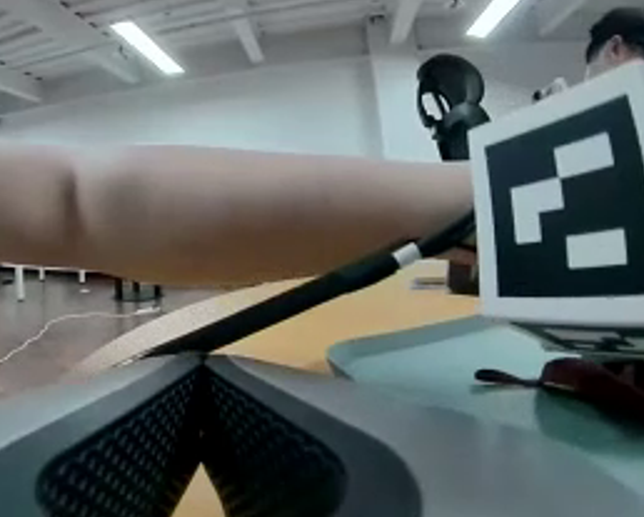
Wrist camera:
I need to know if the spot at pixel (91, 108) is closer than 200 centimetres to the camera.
Nope
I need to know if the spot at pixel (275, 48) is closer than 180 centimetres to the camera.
Nope
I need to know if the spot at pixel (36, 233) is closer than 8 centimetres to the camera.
Nope
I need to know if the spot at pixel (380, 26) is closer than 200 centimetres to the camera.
Nope
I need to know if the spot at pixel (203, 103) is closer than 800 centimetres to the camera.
Yep
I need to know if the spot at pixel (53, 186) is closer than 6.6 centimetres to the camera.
Nope
